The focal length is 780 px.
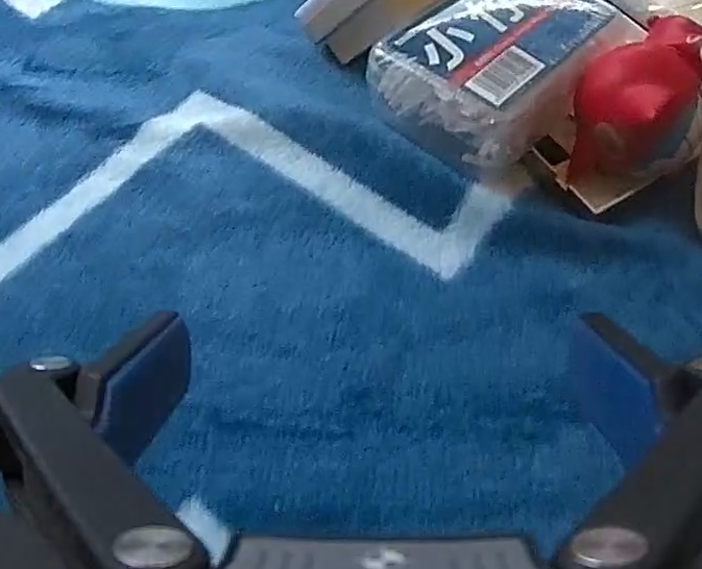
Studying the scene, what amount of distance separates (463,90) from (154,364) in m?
0.144

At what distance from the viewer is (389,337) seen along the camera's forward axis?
8.74 inches

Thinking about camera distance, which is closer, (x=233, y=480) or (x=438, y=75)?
(x=233, y=480)

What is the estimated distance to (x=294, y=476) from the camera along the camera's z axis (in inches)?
7.78

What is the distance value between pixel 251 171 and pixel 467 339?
94 millimetres

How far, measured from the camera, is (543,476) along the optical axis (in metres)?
0.196

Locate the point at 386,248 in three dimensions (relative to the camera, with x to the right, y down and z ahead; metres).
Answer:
(0.011, -0.011, 0.241)

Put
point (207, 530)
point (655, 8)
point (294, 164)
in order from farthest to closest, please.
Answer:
1. point (655, 8)
2. point (294, 164)
3. point (207, 530)

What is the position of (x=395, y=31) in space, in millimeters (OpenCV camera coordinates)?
(15, -87, 258)

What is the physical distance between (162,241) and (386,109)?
8.7 cm

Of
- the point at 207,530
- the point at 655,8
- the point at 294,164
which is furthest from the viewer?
the point at 655,8

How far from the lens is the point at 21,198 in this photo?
0.252 meters

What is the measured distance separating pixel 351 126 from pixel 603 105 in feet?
0.290

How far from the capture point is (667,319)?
0.223m

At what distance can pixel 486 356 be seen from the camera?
0.218 meters

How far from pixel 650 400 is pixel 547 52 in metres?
0.165

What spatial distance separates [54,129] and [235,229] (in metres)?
0.087

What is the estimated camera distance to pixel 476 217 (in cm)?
24.6

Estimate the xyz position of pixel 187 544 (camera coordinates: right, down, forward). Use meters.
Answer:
(-0.015, 0.024, 0.068)

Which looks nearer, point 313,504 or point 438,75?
point 313,504

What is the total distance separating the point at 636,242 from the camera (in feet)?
0.787

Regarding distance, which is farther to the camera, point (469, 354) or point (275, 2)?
point (275, 2)

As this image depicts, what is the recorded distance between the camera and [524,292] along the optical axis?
0.230m
